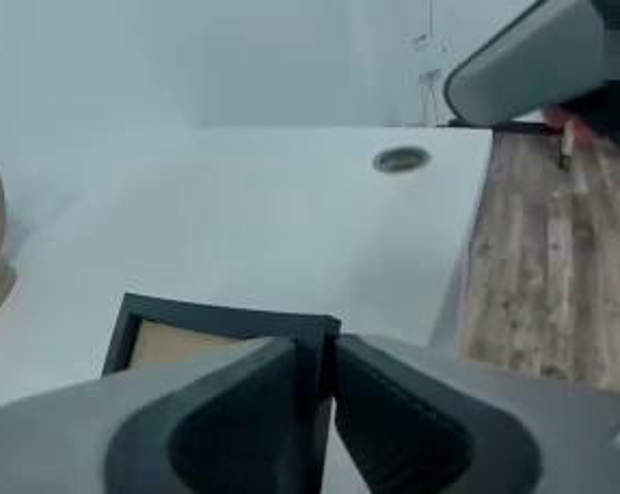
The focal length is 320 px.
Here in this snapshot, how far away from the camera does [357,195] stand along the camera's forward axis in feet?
1.08

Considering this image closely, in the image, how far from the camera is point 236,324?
132mm

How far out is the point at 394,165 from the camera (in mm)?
355

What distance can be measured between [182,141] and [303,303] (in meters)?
0.51

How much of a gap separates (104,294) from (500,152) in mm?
1917

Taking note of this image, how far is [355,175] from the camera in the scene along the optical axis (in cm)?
35.9

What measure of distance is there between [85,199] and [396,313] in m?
0.54

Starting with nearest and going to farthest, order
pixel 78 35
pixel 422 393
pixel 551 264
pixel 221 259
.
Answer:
pixel 422 393 < pixel 221 259 < pixel 78 35 < pixel 551 264

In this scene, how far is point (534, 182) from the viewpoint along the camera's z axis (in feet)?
4.46

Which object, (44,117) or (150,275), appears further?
(44,117)

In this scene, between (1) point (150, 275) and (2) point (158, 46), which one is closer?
(1) point (150, 275)

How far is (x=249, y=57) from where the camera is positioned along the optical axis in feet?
2.44

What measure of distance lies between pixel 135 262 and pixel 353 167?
26.7 centimetres

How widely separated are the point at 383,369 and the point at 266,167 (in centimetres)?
37.7

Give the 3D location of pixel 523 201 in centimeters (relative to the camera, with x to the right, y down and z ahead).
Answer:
(96.0, -17.5, 129.5)

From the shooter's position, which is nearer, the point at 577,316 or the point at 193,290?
the point at 193,290

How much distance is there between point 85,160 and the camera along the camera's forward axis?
0.50 metres

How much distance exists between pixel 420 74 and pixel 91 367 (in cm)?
181.4

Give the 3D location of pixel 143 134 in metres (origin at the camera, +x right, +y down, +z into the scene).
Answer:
(-0.334, -0.214, 0.582)

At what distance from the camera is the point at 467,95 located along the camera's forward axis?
0.10 metres

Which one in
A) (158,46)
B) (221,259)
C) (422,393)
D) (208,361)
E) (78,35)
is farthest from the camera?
(158,46)

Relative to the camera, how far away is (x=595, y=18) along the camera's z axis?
55 millimetres

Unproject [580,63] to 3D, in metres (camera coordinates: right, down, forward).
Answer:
(0.078, -0.049, 0.067)
